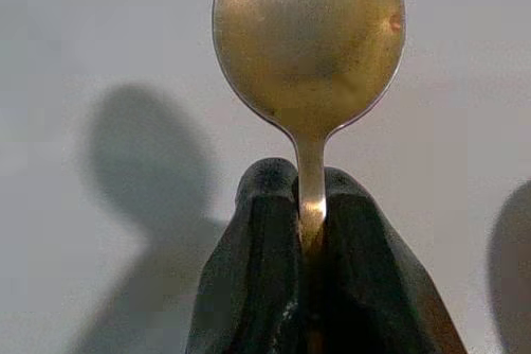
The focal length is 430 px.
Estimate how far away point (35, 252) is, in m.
0.111
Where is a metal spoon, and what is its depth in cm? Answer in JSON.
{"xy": [308, 12], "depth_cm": 10.0}
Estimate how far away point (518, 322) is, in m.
0.107
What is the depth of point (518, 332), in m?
0.106
